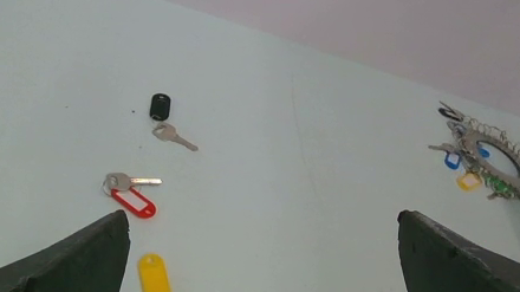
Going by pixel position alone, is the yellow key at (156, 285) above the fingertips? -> no
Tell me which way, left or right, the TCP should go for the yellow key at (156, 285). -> left
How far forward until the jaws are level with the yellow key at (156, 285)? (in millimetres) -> approximately 94 mm
